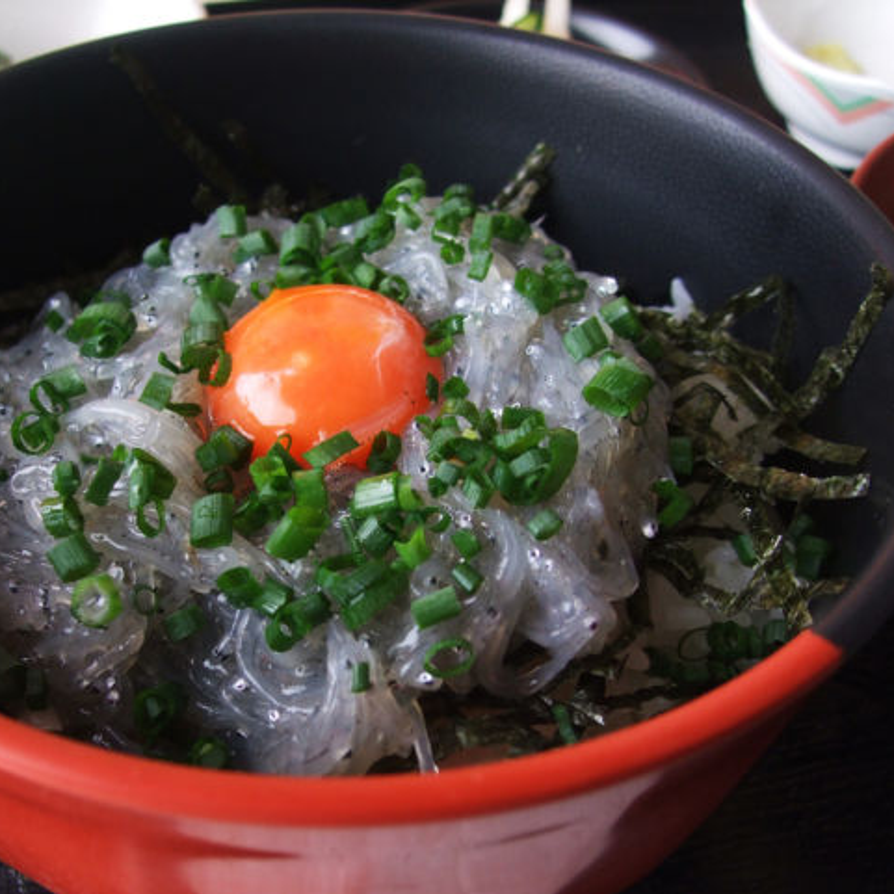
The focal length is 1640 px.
> Do you know how wide the chopped green onion at [149, 489] is?
0.6 cm
> How far from the seaweed strip at [181, 129] is the orange egg yolk at [324, 368]?
5.8 cm
> How far should the jaws open to grab the orange egg yolk?
3.3 cm
